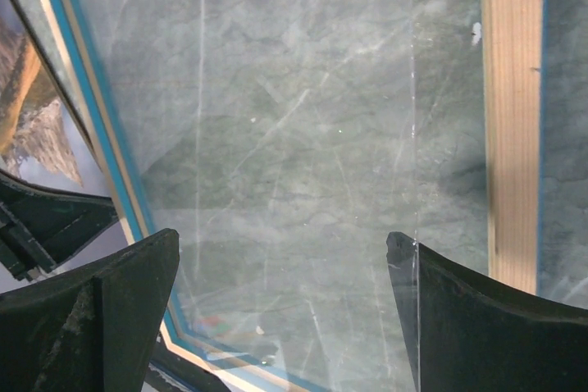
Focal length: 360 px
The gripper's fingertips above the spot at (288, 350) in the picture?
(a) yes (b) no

(a) yes

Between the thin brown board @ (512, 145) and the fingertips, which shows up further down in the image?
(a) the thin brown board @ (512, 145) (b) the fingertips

(b) the fingertips

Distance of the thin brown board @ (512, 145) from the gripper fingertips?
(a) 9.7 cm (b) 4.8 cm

(a) 9.7 cm

